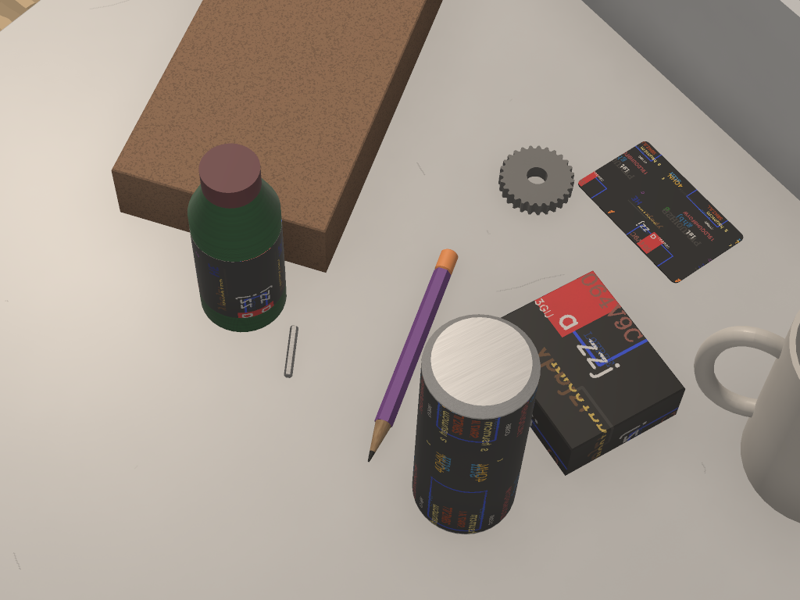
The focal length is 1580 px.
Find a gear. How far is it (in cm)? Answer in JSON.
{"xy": [533, 192], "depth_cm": 89.9}
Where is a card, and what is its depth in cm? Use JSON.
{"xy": [660, 212], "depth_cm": 90.4}
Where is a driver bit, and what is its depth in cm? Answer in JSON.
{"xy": [291, 351], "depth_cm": 84.6}
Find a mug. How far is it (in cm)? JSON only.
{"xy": [765, 414], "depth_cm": 77.7}
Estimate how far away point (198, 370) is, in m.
0.843
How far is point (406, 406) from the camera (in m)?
0.835
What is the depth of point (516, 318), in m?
0.830
